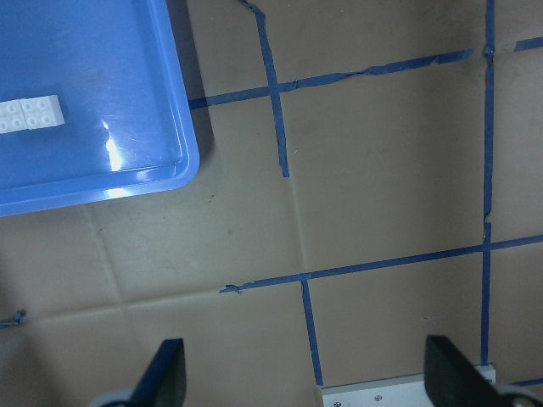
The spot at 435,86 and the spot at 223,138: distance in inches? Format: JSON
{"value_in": 9.6}
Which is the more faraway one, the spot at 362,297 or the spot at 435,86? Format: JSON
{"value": "spot at 362,297"}
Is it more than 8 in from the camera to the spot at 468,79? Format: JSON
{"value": true}
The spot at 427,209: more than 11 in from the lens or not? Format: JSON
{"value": true}
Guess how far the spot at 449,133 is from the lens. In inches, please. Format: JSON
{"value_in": 18.0}
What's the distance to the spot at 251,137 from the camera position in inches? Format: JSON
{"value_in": 17.9}
